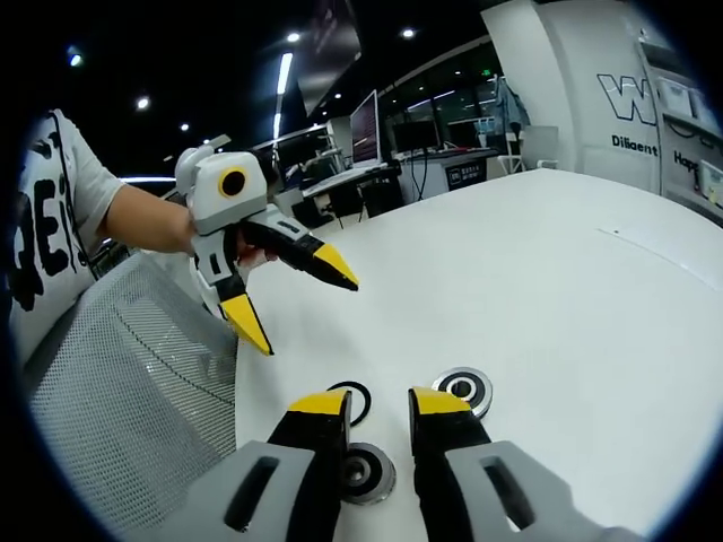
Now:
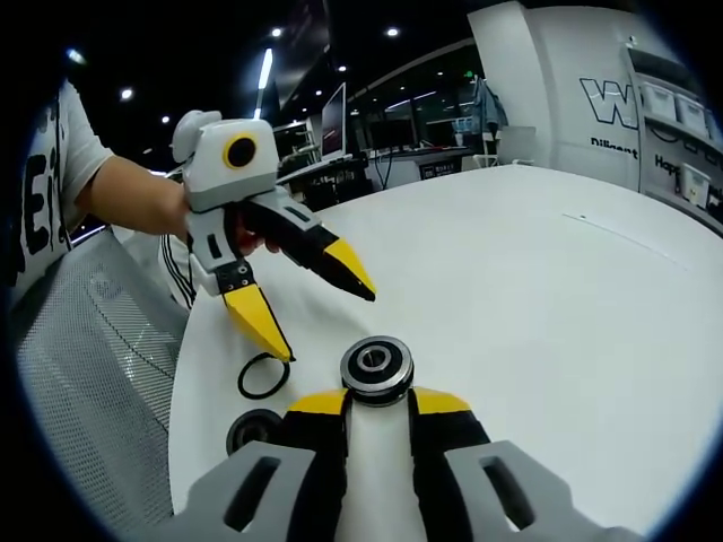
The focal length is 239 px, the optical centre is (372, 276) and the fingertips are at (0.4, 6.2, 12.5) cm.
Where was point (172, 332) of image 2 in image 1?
[207, 343]
